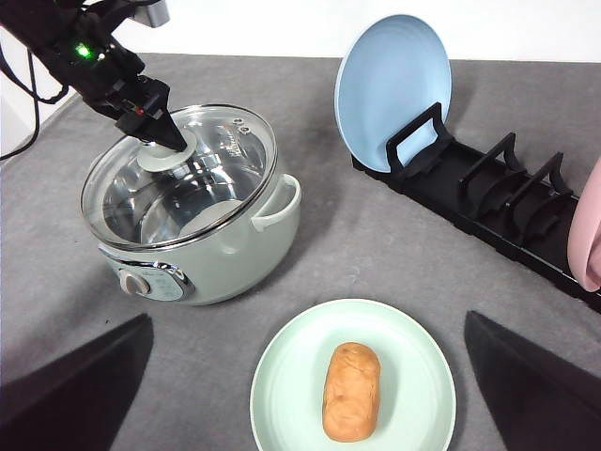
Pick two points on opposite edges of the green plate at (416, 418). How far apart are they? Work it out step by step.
Physical size ≈ 19.7 cm
Edges: (254, 374), (451, 374)
Size in pixels = 451 - 254 = 197 px
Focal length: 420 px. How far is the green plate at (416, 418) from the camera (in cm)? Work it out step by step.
Distance = focal length * physical size / size in pixels = 420 * 19.7 / 197 = 42.0 cm
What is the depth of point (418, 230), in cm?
55.2
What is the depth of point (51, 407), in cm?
7.7
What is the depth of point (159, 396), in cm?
47.9
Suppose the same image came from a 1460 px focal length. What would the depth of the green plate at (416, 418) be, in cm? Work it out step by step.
Distance = focal length * physical size / size in pixels = 1460 * 19.7 / 197 = 146.0 cm
